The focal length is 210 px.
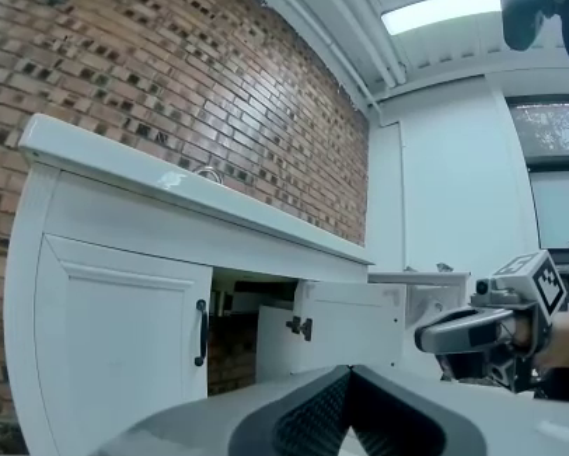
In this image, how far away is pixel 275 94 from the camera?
117.3cm

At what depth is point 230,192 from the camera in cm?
42.0

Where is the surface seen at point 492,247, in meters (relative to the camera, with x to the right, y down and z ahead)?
(1.298, 0.090, 0.926)

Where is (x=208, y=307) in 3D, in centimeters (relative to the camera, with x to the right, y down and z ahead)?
(-14.8, 14.5, 38.5)

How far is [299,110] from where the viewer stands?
4.240 ft

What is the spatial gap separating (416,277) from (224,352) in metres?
0.940

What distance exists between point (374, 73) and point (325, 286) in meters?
2.325

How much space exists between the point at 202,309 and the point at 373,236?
1.481 m

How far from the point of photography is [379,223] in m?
1.571

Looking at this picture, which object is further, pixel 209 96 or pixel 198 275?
pixel 209 96

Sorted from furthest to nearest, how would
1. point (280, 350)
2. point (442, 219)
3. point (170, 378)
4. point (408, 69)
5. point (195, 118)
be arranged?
point (408, 69) → point (442, 219) → point (195, 118) → point (280, 350) → point (170, 378)

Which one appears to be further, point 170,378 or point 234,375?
point 234,375

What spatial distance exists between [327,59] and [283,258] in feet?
6.063

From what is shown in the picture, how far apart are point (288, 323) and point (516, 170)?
1.736 m

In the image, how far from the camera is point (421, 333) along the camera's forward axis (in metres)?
0.164

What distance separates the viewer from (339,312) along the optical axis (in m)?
0.466

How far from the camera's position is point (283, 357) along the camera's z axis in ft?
1.854

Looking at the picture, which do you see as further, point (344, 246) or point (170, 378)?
point (344, 246)

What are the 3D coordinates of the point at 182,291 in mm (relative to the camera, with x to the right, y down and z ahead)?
(-187, 108, 371)

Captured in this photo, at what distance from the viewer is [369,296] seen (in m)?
0.423

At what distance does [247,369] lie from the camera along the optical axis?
82.6cm

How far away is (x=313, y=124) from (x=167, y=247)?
1296mm

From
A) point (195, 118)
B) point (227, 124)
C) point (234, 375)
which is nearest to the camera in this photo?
point (234, 375)
